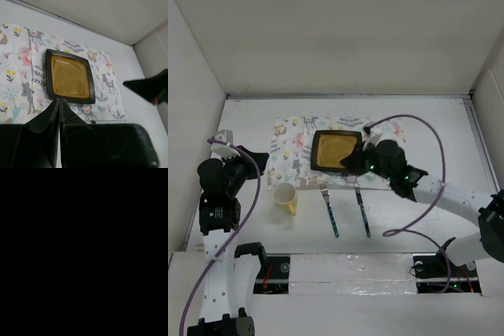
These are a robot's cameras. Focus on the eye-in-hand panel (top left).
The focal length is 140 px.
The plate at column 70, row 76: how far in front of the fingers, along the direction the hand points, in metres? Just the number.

0.267

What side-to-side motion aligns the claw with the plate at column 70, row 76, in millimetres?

right by 27

